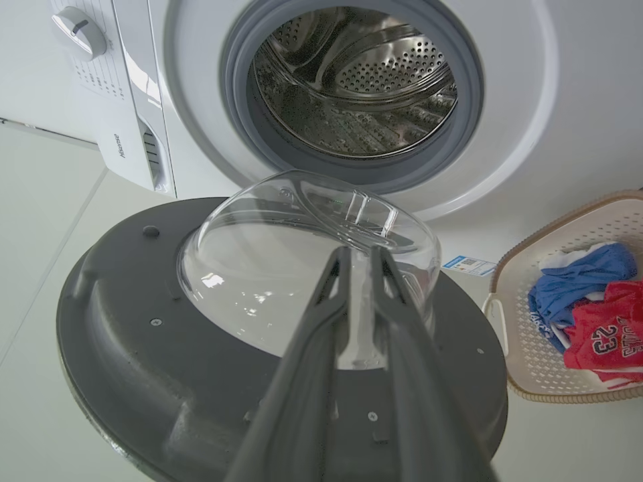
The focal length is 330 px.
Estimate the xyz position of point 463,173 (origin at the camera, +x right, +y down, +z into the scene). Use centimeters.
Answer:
(22.3, -10.8, 50.1)

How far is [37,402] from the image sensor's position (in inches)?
32.76

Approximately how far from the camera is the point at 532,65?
33.9 cm

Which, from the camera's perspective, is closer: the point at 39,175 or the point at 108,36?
the point at 108,36

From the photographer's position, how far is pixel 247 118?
0.482 metres

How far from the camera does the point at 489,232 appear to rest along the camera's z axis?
0.605 meters

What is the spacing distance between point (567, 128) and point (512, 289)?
11.49 inches

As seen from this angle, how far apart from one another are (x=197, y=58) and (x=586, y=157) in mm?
521

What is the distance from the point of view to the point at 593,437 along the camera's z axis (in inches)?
18.56

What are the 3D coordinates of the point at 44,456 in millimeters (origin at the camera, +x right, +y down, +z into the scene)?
(-628, 491, 779)

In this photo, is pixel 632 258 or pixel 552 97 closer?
pixel 552 97

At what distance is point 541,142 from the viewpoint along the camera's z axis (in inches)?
16.02

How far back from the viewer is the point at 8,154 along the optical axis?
44.47 inches

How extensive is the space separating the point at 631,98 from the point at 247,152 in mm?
516

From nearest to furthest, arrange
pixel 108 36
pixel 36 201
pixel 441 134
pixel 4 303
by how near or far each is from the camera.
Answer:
pixel 108 36 < pixel 441 134 < pixel 4 303 < pixel 36 201

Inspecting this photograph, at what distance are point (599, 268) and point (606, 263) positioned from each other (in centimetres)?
1.3

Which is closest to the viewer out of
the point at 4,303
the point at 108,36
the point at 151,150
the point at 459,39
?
the point at 459,39

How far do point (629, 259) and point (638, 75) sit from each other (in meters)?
0.248

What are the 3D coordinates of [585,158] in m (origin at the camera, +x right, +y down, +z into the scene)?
(0.364, -0.115, 0.418)

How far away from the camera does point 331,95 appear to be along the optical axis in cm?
84.6

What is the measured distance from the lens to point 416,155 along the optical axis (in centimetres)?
54.3

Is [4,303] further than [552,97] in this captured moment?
Yes

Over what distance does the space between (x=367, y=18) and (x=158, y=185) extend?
0.517 meters
